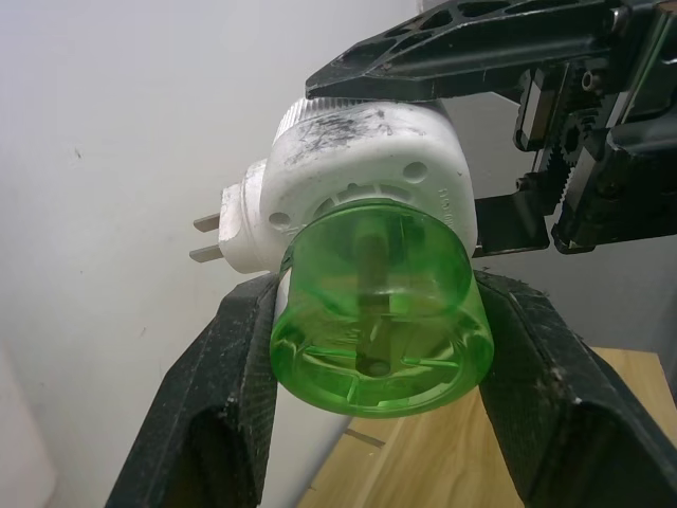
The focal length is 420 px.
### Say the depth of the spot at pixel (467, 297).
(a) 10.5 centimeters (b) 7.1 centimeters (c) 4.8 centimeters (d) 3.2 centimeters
b

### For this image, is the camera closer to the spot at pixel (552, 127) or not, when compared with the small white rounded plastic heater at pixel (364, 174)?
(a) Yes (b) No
b

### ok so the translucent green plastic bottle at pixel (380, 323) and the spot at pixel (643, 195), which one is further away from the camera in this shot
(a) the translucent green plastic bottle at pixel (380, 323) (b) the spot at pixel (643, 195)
b

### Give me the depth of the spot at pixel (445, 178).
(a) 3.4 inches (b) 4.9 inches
a

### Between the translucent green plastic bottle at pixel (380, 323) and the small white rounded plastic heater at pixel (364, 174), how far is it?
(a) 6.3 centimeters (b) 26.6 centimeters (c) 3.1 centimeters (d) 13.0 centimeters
c

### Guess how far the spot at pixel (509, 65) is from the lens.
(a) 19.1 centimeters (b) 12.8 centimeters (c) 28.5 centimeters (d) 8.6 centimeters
d

